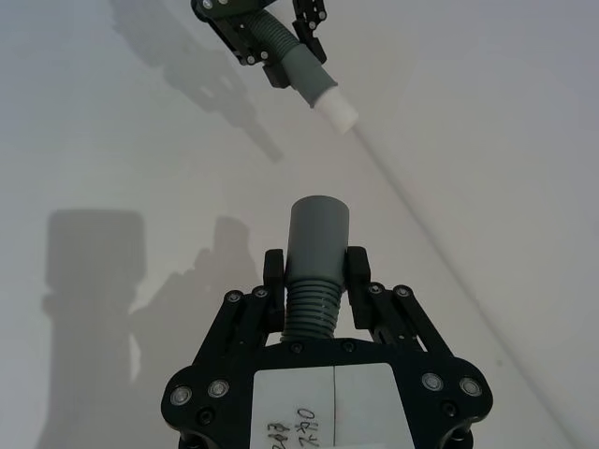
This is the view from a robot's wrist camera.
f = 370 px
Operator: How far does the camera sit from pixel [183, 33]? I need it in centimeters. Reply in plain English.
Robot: Pixel [183, 33] is at a depth of 37.3 cm.
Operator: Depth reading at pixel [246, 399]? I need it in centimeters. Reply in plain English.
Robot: The distance from the camera to pixel [246, 399] is 10.1 cm.
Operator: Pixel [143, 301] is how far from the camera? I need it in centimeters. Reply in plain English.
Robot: From where the picture was taken, pixel [143, 301] is about 24.3 cm away.
